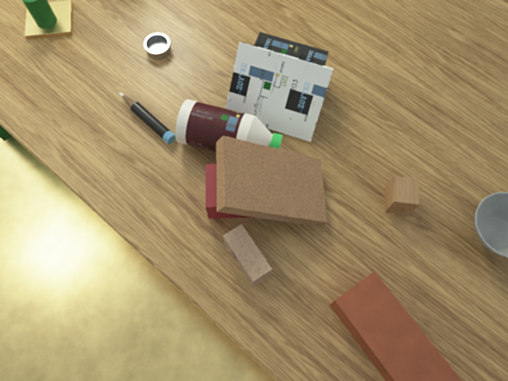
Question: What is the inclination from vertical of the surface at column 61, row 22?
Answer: about 89 degrees

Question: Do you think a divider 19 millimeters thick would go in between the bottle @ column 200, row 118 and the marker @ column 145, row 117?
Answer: no

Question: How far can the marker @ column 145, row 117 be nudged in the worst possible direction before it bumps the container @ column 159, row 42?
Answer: about 83 millimeters

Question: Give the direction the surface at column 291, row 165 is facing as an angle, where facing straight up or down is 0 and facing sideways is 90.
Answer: about 29 degrees

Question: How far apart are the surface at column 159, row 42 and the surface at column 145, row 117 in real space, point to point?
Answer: about 153 millimeters

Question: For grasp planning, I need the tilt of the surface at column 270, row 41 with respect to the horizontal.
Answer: about 0 degrees

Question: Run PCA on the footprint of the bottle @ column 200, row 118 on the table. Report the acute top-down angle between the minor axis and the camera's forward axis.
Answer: about 16 degrees

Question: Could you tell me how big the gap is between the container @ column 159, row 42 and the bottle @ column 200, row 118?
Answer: about 118 millimeters

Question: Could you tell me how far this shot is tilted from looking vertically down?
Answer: about 22 degrees

